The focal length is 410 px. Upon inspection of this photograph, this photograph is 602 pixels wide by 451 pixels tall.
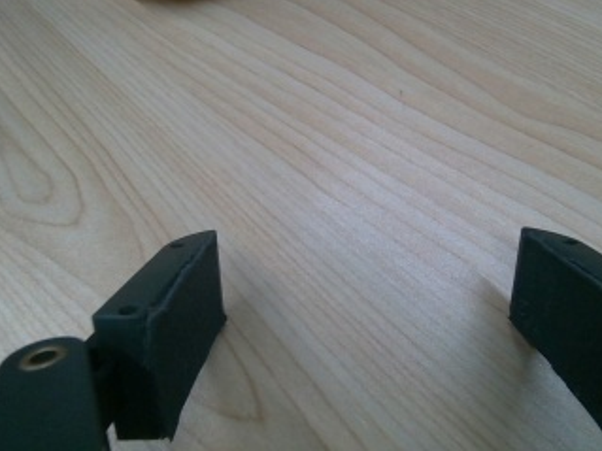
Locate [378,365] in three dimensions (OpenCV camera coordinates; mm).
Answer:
(19, 33, 97)

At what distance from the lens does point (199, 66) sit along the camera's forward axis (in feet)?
0.502

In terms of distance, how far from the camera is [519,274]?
83mm

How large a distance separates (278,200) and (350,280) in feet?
0.106

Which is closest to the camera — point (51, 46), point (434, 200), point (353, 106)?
point (434, 200)

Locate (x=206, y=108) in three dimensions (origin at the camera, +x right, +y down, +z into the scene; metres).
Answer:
(-0.032, -0.040, 0.142)

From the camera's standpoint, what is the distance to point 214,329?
9.7 cm

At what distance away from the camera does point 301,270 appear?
0.111 m

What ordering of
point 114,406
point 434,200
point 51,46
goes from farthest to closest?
point 51,46 → point 434,200 → point 114,406

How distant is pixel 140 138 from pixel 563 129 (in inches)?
5.45

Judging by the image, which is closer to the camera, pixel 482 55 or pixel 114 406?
pixel 114 406

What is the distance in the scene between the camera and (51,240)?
121mm

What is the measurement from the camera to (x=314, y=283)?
0.356ft

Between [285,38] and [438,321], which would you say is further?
[285,38]

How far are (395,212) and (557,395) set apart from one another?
60mm

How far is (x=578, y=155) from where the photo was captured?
12.2 cm

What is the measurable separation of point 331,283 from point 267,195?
0.034 meters

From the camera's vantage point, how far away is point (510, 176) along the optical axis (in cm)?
12.1

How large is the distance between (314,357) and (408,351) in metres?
0.023

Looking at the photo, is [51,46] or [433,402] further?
[51,46]

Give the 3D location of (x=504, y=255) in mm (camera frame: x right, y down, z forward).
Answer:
(56, 8, 108)

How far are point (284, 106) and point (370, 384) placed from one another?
0.304ft

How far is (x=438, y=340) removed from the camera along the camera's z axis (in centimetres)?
9.9
